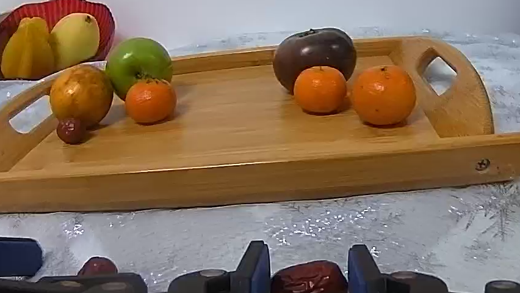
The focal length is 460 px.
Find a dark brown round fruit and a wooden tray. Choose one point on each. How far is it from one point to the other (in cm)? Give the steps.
Dark brown round fruit: pixel (315, 46), depth ~ 34.3 cm
Wooden tray: pixel (238, 140), depth ~ 29.8 cm
Difference in the image plane ~ 8.9 cm
Depth difference = 34.3 - 29.8 = 4.5 cm
Straight-line distance = sqrt(difference in the image plane**2 + depth difference**2) = sqrt(8.9**2 + 4.5**2) = 10.0 cm
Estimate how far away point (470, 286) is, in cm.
17.5
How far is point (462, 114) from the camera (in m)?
0.265
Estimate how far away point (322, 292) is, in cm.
14.7
